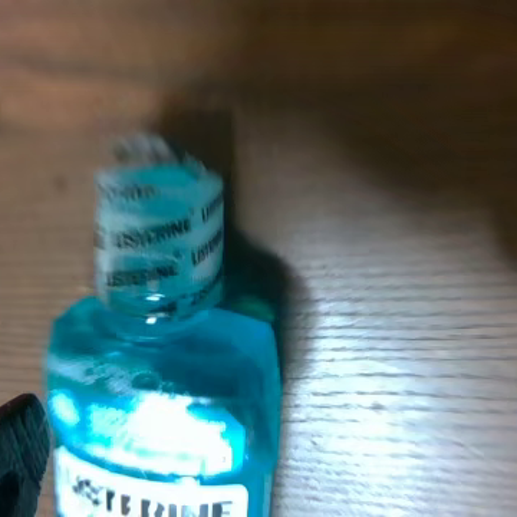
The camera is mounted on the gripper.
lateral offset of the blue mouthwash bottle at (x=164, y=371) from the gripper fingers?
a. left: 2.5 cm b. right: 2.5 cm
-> a.
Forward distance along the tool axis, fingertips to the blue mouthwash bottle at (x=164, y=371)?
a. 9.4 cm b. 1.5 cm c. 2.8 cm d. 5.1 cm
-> b.
